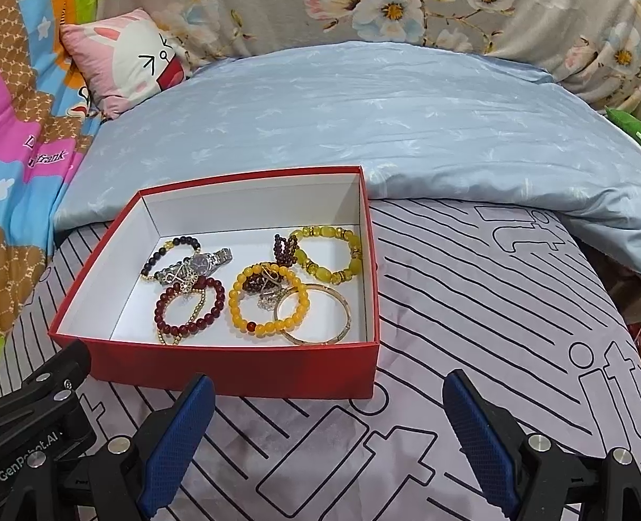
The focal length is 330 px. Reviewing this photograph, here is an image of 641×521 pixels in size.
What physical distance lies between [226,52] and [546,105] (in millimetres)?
963

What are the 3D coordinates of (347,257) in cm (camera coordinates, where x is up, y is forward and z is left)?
(0.3, 29.4, -2.5)

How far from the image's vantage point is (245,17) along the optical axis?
2.655 ft

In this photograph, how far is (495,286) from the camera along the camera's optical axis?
0.25 meters

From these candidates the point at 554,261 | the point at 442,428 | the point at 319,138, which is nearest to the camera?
the point at 442,428

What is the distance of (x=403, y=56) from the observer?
79.1 cm

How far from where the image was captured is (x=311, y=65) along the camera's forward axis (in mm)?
779

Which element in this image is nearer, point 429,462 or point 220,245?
point 429,462

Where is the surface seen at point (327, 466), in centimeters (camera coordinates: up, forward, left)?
(-12.2, 16.7, -0.4)

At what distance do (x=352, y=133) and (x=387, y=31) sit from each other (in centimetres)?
73.4

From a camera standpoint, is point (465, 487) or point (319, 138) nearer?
point (465, 487)

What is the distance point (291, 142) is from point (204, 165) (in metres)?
0.11

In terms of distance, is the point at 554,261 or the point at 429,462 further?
the point at 554,261

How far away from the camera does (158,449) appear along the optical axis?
6.4cm

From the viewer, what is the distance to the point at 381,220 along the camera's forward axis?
327mm

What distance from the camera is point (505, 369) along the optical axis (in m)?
0.20

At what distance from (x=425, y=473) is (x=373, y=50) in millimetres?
1028

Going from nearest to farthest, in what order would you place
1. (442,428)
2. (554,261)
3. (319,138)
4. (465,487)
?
(465,487) < (442,428) < (554,261) < (319,138)

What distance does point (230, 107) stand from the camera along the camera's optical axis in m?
0.55

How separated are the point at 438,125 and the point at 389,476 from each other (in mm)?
452

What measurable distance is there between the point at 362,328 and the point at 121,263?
0.755 ft

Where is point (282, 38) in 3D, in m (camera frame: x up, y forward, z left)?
(0.723, 0.880, 0.124)

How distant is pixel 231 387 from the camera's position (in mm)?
193
